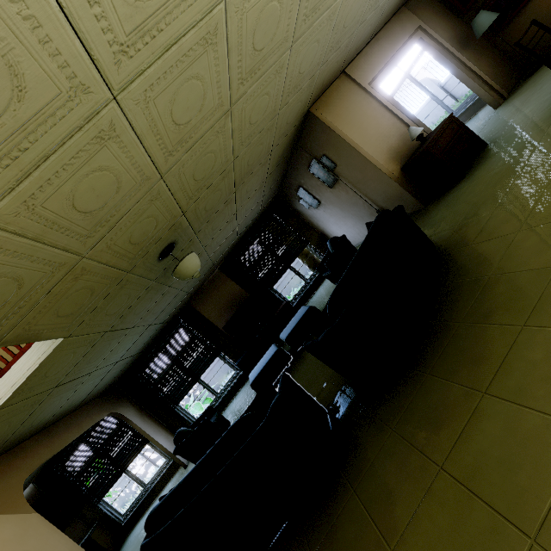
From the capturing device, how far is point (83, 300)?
9.73 ft

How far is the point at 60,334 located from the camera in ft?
9.98

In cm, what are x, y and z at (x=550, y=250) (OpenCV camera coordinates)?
(195, -18, 196)

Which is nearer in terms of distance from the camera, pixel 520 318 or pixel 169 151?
pixel 520 318

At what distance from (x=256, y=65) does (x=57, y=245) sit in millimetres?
2376

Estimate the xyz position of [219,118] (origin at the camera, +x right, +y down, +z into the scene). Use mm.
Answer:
(-554, -1566, 2746)

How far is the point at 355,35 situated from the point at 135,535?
11.2 m

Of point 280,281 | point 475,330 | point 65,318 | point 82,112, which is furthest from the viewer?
point 280,281

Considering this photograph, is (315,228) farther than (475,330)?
Yes

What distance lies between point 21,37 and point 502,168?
4.61 metres

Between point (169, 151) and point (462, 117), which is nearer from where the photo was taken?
point (169, 151)

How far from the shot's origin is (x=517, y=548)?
42.5 inches

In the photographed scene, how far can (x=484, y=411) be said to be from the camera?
1561 mm

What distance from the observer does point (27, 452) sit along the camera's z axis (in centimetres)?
433

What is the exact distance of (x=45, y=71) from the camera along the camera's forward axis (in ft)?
4.10

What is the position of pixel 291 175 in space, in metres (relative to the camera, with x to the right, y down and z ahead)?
(0.42, -2.64, 7.25)

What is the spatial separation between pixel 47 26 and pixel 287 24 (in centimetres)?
224

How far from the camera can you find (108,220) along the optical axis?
237cm

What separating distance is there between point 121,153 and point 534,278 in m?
3.03

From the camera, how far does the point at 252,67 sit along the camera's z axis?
262cm

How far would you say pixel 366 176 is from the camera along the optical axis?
5414mm

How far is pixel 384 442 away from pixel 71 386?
16.0 feet

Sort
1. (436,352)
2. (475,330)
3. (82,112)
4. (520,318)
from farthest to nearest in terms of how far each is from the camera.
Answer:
(436,352)
(475,330)
(520,318)
(82,112)
